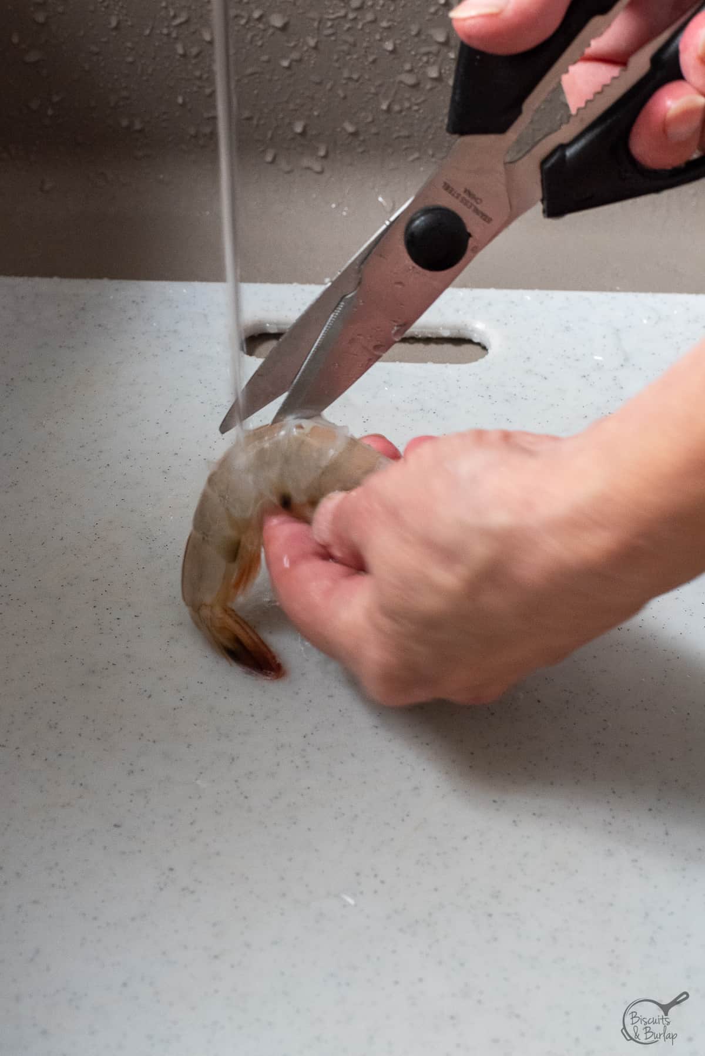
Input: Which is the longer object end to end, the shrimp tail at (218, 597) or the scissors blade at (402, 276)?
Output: Of the shrimp tail at (218, 597) and the scissors blade at (402, 276), the bigger one in real life is the scissors blade.
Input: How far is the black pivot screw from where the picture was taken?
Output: The camera depth at the black pivot screw is 44.9 centimeters.
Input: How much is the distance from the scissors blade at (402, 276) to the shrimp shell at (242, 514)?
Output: Straight-line distance, the scissors blade at (402, 276) to the shrimp shell at (242, 514): 9.0 centimeters.
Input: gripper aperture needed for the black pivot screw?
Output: The real-world width of the black pivot screw is close to 2.0 centimeters.
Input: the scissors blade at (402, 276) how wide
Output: The estimated width of the scissors blade at (402, 276) is 2.5 centimeters.
